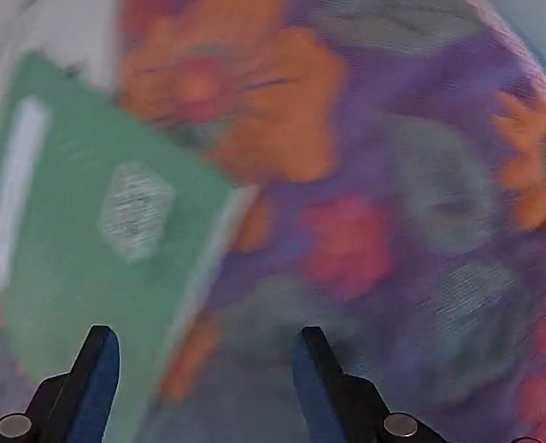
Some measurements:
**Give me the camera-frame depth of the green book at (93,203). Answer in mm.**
approximately 193 mm

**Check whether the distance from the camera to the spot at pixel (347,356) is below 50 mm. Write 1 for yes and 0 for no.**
0

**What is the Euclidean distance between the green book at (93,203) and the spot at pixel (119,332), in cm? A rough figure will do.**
approximately 6 cm

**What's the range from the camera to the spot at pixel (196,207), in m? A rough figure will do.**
approximately 0.15 m

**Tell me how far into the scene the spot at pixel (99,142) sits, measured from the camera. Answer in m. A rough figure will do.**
approximately 0.19 m

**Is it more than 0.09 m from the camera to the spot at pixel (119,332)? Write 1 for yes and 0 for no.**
1

